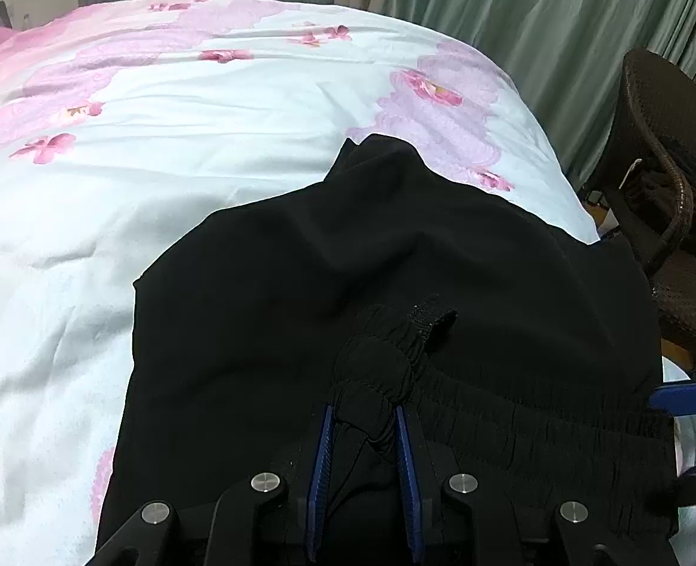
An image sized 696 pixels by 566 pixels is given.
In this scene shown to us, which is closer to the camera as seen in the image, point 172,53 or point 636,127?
point 172,53

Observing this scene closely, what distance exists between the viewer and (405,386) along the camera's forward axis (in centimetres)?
14.1

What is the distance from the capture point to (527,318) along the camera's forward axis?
0.192m

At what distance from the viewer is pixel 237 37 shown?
39.9cm

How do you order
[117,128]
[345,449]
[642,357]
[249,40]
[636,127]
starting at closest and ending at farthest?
1. [345,449]
2. [642,357]
3. [117,128]
4. [249,40]
5. [636,127]

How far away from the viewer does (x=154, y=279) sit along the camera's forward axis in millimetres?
147

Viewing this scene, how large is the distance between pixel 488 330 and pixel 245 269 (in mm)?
127

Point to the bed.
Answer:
[71,186]

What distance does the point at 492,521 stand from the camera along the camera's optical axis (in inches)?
2.39

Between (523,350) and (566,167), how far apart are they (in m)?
1.681

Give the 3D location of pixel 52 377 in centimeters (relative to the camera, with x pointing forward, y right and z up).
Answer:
(12.2, -13.5, -3.8)

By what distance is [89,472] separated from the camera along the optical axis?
10.9 centimetres

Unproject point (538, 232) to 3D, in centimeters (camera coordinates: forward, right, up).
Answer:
(24.1, 13.8, 4.0)

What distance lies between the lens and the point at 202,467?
0.120m

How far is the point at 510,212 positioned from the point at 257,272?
192mm

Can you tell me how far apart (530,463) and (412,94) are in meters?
0.383

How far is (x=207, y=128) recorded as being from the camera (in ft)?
0.833

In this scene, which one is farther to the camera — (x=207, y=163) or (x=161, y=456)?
(x=207, y=163)

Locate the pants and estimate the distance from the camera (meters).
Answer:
(369,275), 0.188 meters
